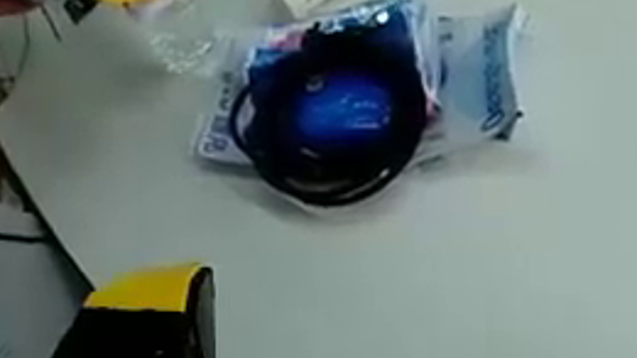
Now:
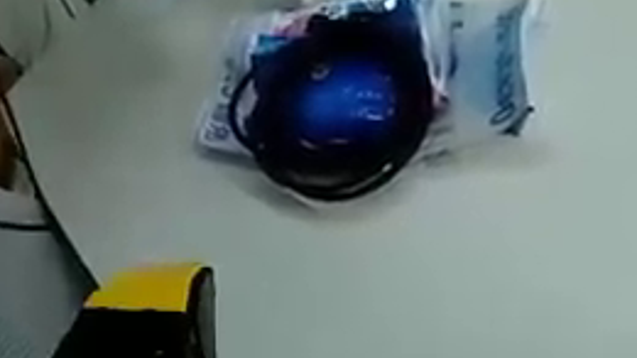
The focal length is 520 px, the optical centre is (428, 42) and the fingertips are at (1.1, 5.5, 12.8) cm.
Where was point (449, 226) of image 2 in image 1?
[445, 229]
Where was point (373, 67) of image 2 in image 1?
[367, 79]
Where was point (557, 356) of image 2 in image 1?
[556, 348]
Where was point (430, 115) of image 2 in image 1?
[424, 123]
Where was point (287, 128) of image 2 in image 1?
[285, 138]
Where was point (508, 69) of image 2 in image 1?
[496, 79]
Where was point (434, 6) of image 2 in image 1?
[425, 20]
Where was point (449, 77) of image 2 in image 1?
[440, 87]
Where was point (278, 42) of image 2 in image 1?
[274, 56]
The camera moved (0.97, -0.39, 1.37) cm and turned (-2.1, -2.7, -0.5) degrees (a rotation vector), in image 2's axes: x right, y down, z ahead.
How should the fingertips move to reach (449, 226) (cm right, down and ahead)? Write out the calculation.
Match in image 1: (445, 229)
Lens distortion: small
With the camera's turn undone = (445, 229) rotated by (2.1, 2.7, 0.5) degrees = (468, 208)
Disparity in x = 468 - 449 = 19 px
Pixels from centre = 468 - 428 = 40 px
Depth = (focal length · move right - pixels from centre · move ahead) / disparity = (520 · 0.97 - 40 · 1.37) / 19 = (504.4 - 54.8) / 19 = 449.6 / 19 = 23.7 cm
Right of the camera ≈ 1.0 cm
Down from the camera ≈ 8.8 cm
Offset = (right, down, depth) - fingertips = (1.0, 8.8, 23.7) - (1.1, 5.5, 12.8) = (-0.1, 3.3, 10.9) cm
Between the fingers? no
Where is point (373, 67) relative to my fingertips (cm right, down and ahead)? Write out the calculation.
Match in image 1: (367, 79)
Lens distortion: small
With the camera's turn undone = (367, 79) rotated by (2.1, 2.7, 0.5) degrees = (392, 59)
Disparity in x = 392 - 373 = 19 px
Pixels from centre = 392 - 428 = -36 px
Depth = (focal length · move right - pixels from centre · move ahead) / disparity = (520 · 0.97 - (-36) · 1.37) / 19 = (504.4 - (-49.32)) / 19 = 553.72 / 19 = 29.1 cm
Right of the camera = (x - centre x) · depth / focal length = (373 - 428) · 29.1 / 520 = -3.1 cm
Down from the camera = (y - centre y) · depth / focal length = (67 - 42) · 29.1 / 520 = 1.4 cm
Offset = (right, down, depth) - fingertips = (-3.1, 1.4, 29.1) - (1.1, 5.5, 12.8) = (-4.2, -4.1, 16.3) cm
Between the fingers? no
